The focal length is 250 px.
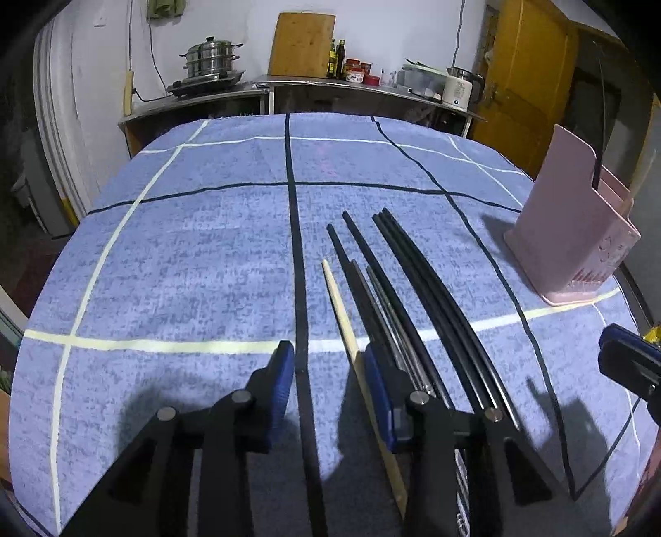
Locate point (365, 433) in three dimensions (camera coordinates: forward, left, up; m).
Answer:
(0.102, -0.018, -0.069)

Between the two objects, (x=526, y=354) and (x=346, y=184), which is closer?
(x=526, y=354)

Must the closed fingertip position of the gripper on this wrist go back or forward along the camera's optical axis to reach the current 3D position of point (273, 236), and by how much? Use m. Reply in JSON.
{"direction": "forward", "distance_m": 0.047}

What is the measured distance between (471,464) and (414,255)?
5.86 inches

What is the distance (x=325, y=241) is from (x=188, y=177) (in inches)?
7.02

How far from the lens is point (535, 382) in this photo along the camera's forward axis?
0.386 ft

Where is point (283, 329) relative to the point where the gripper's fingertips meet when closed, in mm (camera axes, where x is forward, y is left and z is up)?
(3, 23, 10)

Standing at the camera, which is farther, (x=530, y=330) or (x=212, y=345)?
(x=530, y=330)

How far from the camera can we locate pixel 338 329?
137mm

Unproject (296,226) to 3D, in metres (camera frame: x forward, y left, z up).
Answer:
(0.187, 0.023, 0.043)

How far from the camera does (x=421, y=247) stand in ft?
0.617

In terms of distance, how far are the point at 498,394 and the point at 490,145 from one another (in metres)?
1.681

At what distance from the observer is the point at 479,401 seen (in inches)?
4.41

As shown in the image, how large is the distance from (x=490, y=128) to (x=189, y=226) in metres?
1.666

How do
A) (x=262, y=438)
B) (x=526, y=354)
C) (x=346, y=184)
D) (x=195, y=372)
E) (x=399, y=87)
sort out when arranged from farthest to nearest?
(x=399, y=87) → (x=346, y=184) → (x=526, y=354) → (x=195, y=372) → (x=262, y=438)

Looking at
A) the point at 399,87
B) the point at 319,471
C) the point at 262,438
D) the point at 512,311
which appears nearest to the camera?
the point at 262,438

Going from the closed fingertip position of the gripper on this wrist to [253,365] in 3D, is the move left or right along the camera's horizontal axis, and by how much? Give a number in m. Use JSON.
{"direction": "left", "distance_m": 0.036}

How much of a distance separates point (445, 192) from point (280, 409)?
0.881ft

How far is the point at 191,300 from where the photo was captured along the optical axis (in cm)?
13.7

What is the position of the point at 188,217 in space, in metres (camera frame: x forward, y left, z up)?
(0.184, 0.114, 0.054)

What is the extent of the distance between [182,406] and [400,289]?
14.3cm

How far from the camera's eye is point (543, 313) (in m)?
0.156

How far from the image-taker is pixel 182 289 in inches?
5.53

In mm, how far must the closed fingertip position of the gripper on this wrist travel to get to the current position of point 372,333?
27

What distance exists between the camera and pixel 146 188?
214mm

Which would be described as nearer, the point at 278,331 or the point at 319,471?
the point at 319,471

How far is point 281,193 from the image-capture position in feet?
0.701
